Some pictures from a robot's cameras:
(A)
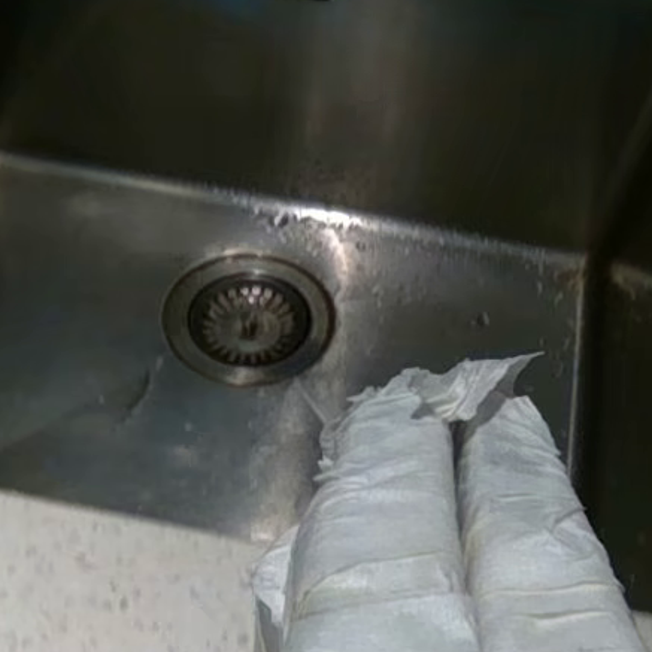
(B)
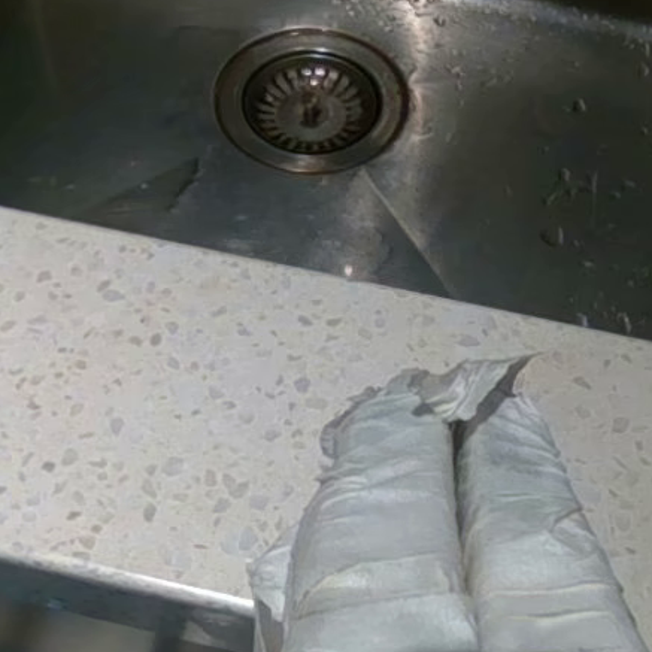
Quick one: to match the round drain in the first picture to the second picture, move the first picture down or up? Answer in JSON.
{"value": "up"}
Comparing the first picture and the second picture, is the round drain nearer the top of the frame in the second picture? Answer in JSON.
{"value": "yes"}
